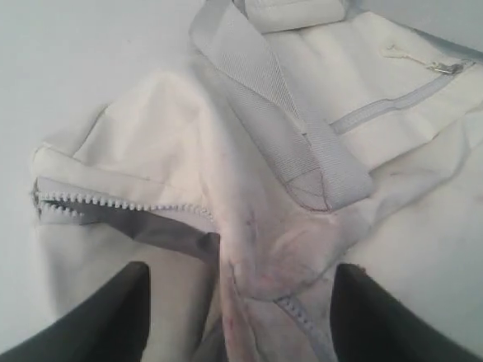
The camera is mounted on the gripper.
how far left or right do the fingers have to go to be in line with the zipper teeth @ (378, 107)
Right: 0.095 metres.
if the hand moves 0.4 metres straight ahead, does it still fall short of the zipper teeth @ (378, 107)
No.
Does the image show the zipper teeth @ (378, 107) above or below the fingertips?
Above.
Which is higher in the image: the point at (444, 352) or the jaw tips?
The jaw tips.
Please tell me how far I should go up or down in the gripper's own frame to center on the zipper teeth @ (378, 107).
Up: 0.020 metres.
